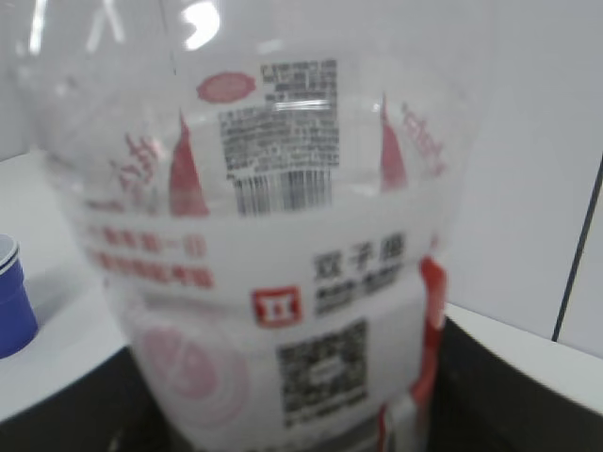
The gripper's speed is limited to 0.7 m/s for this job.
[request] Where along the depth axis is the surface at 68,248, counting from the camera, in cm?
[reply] 52.6 centimetres.
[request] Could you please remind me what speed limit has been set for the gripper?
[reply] The gripper's speed limit is 0.7 m/s.
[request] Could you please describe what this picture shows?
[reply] A close-up, slightly blurry view of a clear and white container with red and black printing between dark gripper fingers, with a small blue cylindrical object on a white surface to the left.
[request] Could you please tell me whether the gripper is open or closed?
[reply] Partly closed, around an object
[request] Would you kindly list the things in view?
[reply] Printed container, blue cylindrical object, dark gripper fingers, white surface
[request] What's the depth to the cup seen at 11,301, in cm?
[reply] 37.4 centimetres.
